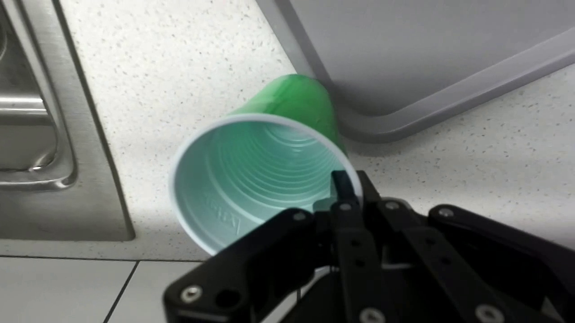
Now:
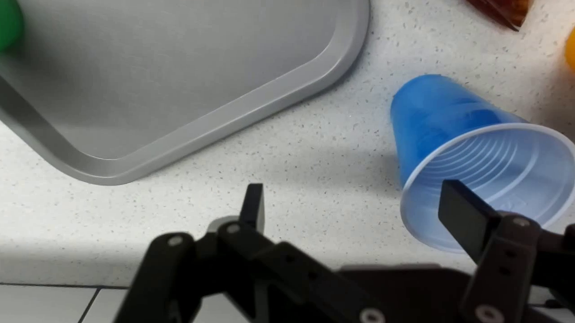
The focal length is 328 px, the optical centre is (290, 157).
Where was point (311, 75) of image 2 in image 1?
out of view
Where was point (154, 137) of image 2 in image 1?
[435, 88]
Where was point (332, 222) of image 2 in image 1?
out of view
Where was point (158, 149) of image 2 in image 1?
[441, 101]
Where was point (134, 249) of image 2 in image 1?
hidden
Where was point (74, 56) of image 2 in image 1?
out of view
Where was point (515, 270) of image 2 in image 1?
on the gripper
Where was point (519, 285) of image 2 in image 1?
on the gripper
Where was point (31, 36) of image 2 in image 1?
out of view
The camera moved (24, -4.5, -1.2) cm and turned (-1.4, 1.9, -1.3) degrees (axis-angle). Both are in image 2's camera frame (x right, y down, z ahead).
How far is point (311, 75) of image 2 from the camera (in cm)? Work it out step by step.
In image 1: out of view, so can't triangulate
Depth ≈ 25.4 cm
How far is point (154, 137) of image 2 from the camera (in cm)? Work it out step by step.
In image 1: (435, 88)
Lens distortion: small
Without the rotation = (435, 88) rotated by (1.4, -1.9, 1.3) degrees = (425, 84)
Disparity in x = 425 - 154 = 271 px
Pixels from centre = 425 - 290 = 135 px
Depth = (focal length × move right - pixels from centre × move ahead) / disparity = (328 × 24 - 135 × (-1.2)) / 271 = (7872 - (-162)) / 271 = 8034 / 271 = 29.6 cm
